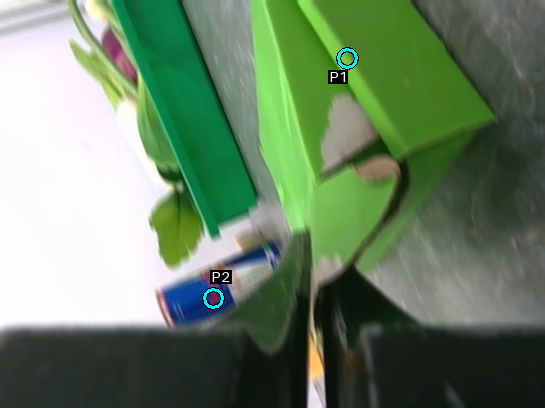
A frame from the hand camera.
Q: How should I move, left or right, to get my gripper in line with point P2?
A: left
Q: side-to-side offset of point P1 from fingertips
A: right: 0.008 m
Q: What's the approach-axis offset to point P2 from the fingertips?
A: 0.125 m
